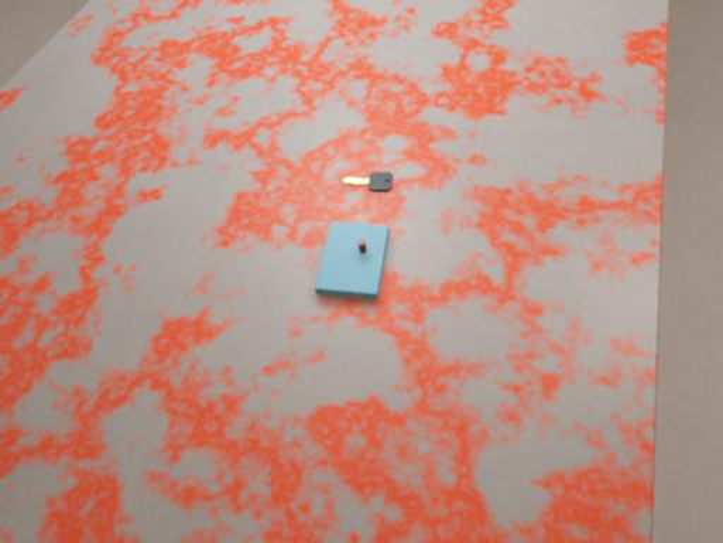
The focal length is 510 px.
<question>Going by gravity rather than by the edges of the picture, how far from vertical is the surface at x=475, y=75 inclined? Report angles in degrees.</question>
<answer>90 degrees.</answer>
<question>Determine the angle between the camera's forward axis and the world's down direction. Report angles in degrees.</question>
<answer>34 degrees.</answer>
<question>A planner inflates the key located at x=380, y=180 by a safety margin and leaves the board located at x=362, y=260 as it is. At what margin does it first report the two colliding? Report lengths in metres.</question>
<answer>0.051 m.</answer>
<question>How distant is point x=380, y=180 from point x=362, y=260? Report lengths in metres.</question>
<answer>0.107 m.</answer>
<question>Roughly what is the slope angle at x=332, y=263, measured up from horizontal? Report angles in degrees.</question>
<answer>0 degrees.</answer>
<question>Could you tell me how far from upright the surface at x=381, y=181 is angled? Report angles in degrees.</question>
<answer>89 degrees.</answer>
